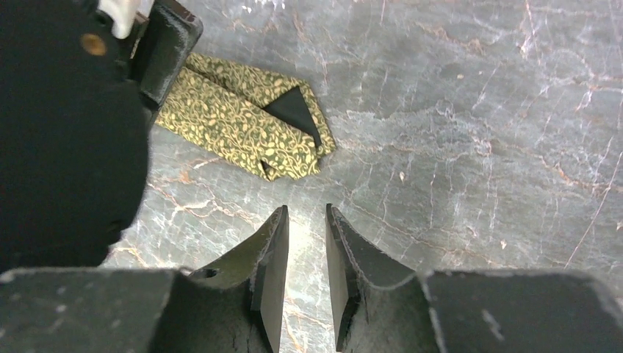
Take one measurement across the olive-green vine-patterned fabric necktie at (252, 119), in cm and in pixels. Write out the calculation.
Real span: about 7.8 cm
Endpoints: (231, 162), (276, 73)
Span in pixels = sqrt((276 - 231)^2 + (162 - 73)^2) = 100 px
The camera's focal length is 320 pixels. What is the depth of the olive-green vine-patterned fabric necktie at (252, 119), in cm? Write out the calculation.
Depth = focal length * real span / span in pixels = 320 * 7.8 / 100 = 25.0 cm
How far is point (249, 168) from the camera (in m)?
0.250
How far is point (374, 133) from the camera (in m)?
0.222
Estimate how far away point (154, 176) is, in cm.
28.7
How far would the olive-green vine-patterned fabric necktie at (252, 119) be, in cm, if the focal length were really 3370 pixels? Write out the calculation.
Depth = focal length * real span / span in pixels = 3370 * 7.8 / 100 = 262.9 cm
